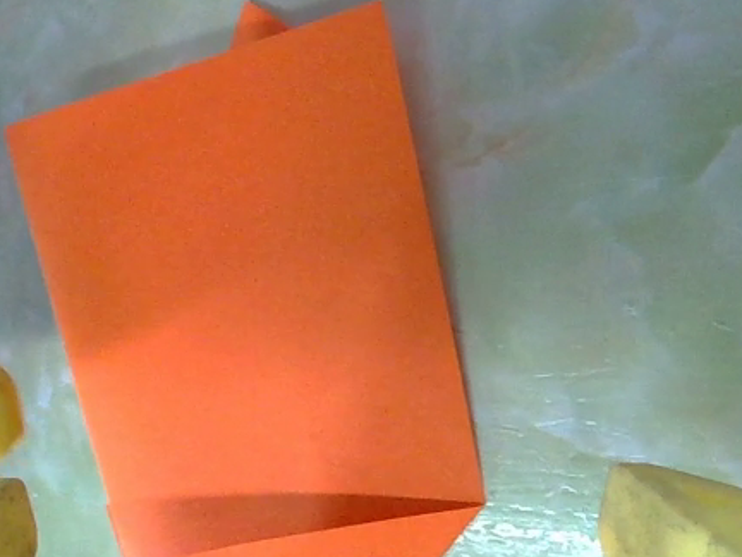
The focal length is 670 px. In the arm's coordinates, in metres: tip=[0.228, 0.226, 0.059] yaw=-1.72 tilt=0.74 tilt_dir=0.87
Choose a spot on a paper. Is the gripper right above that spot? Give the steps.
Paper: pixel (316, 520)
Going straight down, the gripper lands at: (462, 415)
Error right in the picture ≈ -0.030 m
Error up in the picture ≈ -0.027 m
Picture right, in the arm's axes = (cos(yaw), sin(yaw)) = (cos(-1.72), sin(-1.72)) = (-0.149, -0.989)
Picture up, in the arm's axes = (-sin(yaw), cos(yaw)) = (0.989, -0.149)
Move = error right × picture right + error up × picture up = -0.030 × (-0.149, -0.989) + (-0.027) × (0.989, -0.149) = (-0.022, 0.034) m
Goal = tip + move = (0.228, 0.226) + (-0.022, 0.034) = (0.206, 0.260) m
Distance to move = √((-0.022)² + 0.034²) = 0.040 m
Lined up (within 0.02 m)? 0.040 ≥ 0.02, so no
